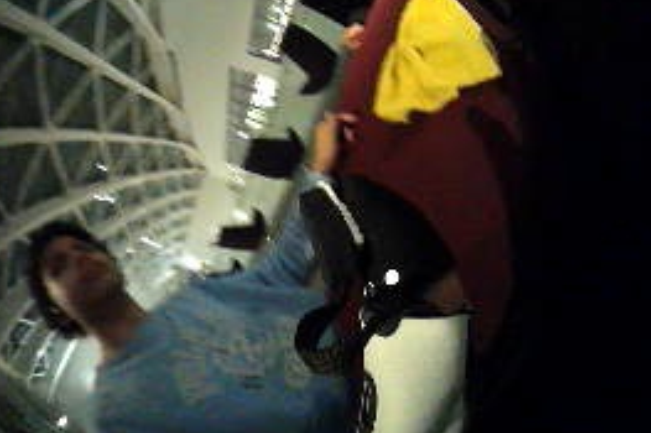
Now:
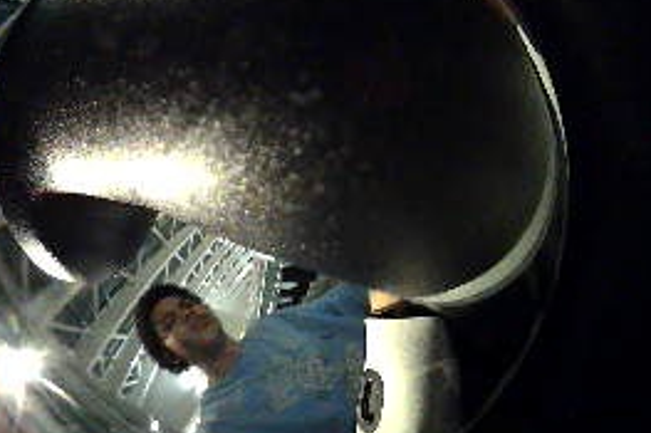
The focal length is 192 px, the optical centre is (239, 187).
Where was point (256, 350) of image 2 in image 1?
[163, 318]
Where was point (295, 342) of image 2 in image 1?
[215, 315]
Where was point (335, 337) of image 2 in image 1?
[264, 311]
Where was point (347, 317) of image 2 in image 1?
[280, 288]
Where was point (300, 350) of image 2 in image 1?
[220, 324]
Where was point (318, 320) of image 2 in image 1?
[244, 291]
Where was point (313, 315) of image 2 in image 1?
[239, 285]
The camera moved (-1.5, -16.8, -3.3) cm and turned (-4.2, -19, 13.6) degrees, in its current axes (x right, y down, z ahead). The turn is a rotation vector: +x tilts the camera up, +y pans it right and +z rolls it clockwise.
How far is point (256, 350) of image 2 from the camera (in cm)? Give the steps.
Same point in image 1: (163, 318)
Lens distortion: too large to triangulate
Depth by eye ≈ 41.7 cm
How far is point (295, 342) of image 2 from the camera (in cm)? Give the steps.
Same point in image 1: (215, 315)
Lens distortion: too large to triangulate
Depth by eye ≈ 39.6 cm
